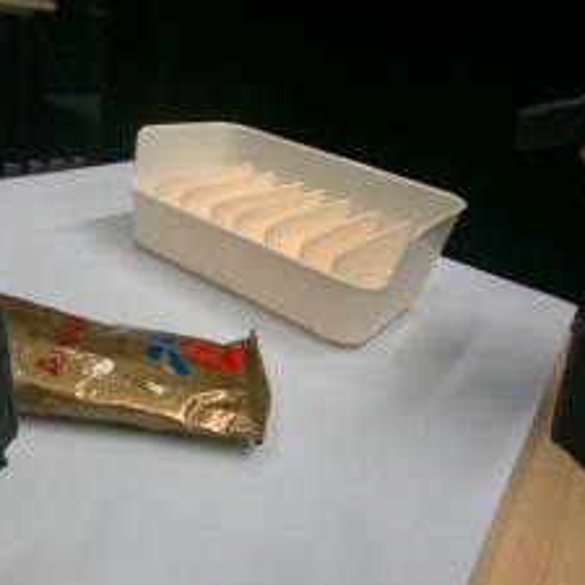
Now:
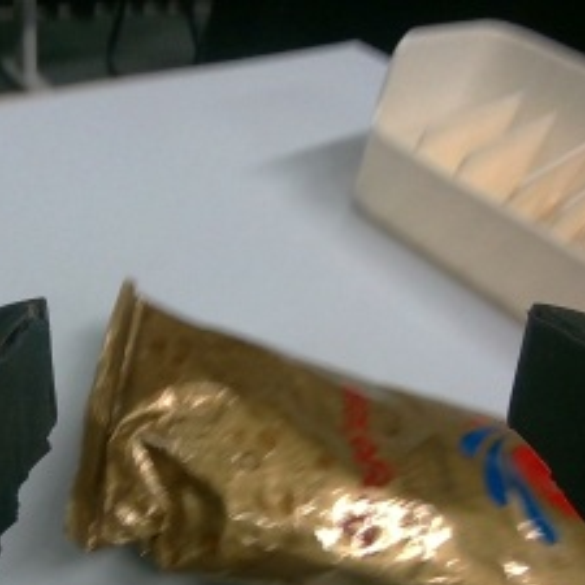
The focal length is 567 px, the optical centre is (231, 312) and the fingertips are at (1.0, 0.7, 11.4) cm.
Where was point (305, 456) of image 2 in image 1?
[23, 335]
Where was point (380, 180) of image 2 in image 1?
[143, 222]
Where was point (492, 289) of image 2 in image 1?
[218, 279]
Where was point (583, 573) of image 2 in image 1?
[198, 387]
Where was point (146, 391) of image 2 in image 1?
out of view
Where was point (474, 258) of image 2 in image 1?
[203, 260]
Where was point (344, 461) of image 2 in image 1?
[49, 336]
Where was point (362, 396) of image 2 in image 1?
[84, 319]
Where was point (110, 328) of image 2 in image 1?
out of view
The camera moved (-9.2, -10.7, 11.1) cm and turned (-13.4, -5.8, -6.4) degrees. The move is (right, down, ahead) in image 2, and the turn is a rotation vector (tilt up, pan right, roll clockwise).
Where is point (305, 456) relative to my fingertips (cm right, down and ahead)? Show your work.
Same point in image 1: (23, 335)
Lens distortion: small
Without the rotation = (23, 335) rotated by (13.4, 5.8, 6.4) degrees = (88, 182)
Shift in y = 182 - 456 = -274 px
Pixels from centre = 182 - 312 = -130 px
Depth = (focal length * move down - pixels from centre * move ahead) / shift = (567 * (-10.7) - (-130) * 11.1) / (-274) = (-6066.9 - (-1443)) / (-274) = -4623.9 / (-274) = 16.9 cm
Right of the camera = (x - centre x) * depth / focal length = (305 - 231) * 16.9 / 567 = 2.2 cm
Down from the camera = (y - centre y) * depth / focal length = (456 - 312) * 16.9 / 567 = 4.3 cm
Offset = (right, down, depth) - fingertips = (2.2, 4.3, 16.9) - (1.0, 0.7, 11.4) = (1.2, 3.6, 5.5) cm
Would closing now pinch that exact spot? no
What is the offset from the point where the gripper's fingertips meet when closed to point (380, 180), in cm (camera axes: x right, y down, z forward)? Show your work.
Same point in image 1: (143, 222)
Lens distortion: small
Without the rotation = (143, 222) rotated by (13.4, 5.8, 6.4) degrees = (216, 73)
Shift in x = 216 - 380 = -164 px
Pixels from centre = 216 - 231 = -15 px
Depth = (focal length * move right - pixels from centre * move ahead) / shift = (567 * (-9.2) - (-15) * 11.1) / (-164) = (-5216.4 - (-166.5)) / (-164) = -5049.9 / (-164) = 30.8 cm
Right of the camera = (x - centre x) * depth / focal length = (380 - 231) * 30.8 / 567 = 8.1 cm
Down from the camera = (y - centre y) * depth / focal length = (180 - 312) * 30.8 / 567 = -7.2 cm
Offset = (right, down, depth) - fingertips = (8.1, -7.2, 30.8) - (1.0, 0.7, 11.4) = (7.1, -7.9, 19.4) cm
Would closing now pinch that exact spot? no
